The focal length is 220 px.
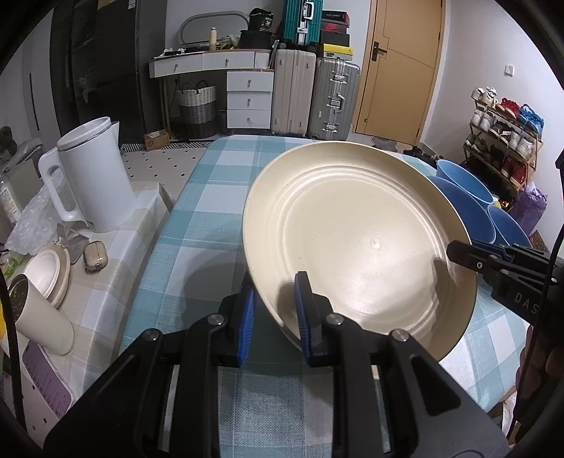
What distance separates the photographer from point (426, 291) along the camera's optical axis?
16.1cm

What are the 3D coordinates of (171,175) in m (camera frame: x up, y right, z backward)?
(0.362, -0.794, -1.498)

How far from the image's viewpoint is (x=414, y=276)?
17.1 centimetres

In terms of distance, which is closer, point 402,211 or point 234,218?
point 402,211

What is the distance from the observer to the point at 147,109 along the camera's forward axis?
1.66 m

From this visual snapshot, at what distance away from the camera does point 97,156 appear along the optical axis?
354 millimetres

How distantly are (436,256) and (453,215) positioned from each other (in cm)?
5.3

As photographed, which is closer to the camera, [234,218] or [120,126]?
[234,218]

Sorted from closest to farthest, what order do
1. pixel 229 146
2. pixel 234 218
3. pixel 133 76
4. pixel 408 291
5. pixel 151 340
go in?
pixel 151 340
pixel 408 291
pixel 234 218
pixel 229 146
pixel 133 76

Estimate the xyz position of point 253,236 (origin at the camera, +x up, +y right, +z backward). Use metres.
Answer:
(-0.009, -0.015, -0.145)

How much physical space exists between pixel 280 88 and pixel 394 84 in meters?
1.62

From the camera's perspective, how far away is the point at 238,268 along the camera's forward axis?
30.6 cm

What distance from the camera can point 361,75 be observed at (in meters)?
2.04

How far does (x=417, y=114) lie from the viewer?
2.29 meters

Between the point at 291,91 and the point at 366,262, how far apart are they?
1.97m

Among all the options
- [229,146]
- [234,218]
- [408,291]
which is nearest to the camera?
[408,291]

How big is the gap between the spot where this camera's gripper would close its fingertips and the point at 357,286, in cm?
7.7

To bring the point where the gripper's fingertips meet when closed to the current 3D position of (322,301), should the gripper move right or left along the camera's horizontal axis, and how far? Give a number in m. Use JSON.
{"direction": "right", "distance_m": 0.022}

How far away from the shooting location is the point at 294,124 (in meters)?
1.94

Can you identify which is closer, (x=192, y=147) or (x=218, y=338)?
(x=218, y=338)

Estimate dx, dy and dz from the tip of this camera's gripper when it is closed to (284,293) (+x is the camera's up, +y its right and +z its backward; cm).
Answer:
(-1.2, 0.6, -0.8)

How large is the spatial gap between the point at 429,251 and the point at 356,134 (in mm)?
2808

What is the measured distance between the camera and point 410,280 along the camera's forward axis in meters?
0.17

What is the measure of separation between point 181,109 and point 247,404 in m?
2.29

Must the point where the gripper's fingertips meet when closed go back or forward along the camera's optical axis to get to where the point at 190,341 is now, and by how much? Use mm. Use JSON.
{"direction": "back", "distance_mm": 67}

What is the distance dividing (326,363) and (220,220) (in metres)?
0.34

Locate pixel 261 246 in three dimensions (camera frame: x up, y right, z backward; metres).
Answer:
(-0.017, -0.010, -0.149)
